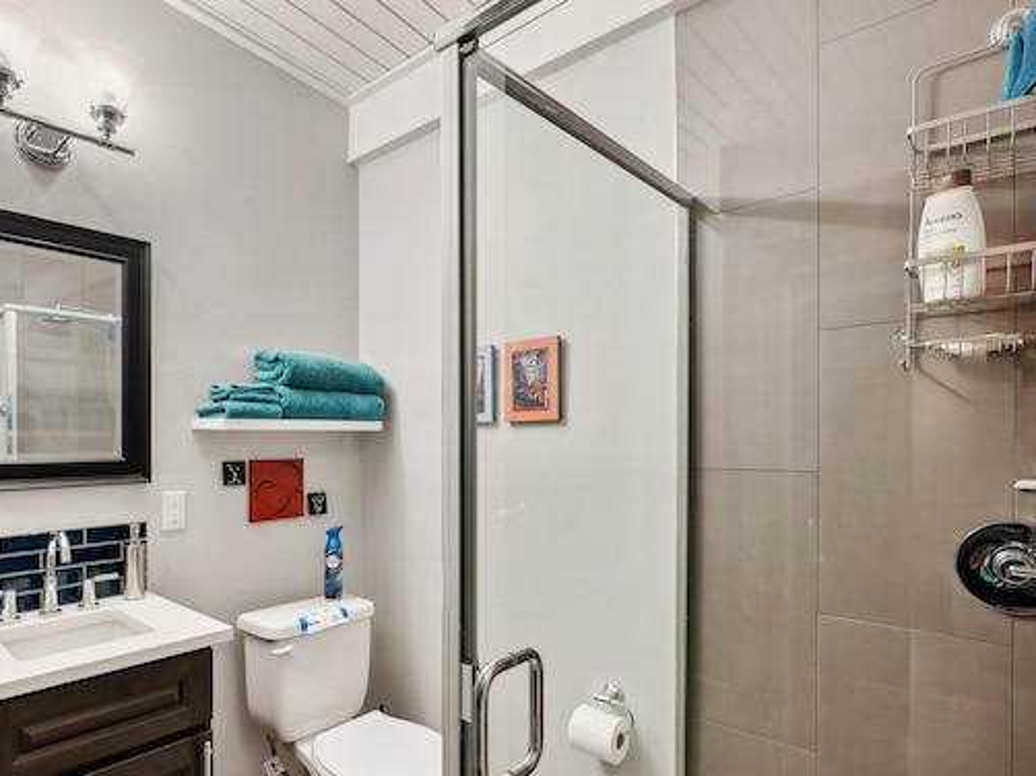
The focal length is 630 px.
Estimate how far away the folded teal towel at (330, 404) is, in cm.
207.0
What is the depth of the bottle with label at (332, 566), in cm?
216.0
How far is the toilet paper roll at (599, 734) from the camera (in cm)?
127.2
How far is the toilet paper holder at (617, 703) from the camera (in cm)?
130.1
